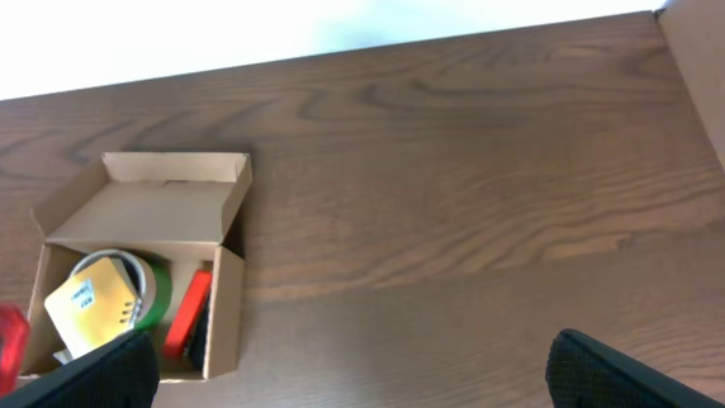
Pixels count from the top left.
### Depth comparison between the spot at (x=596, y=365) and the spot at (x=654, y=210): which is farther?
the spot at (x=654, y=210)

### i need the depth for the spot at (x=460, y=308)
approximately 0.512 m

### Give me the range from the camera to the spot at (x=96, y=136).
approximately 0.578 m

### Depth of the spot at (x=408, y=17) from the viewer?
approximately 0.581 m

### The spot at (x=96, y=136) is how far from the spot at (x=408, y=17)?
approximately 0.476 m

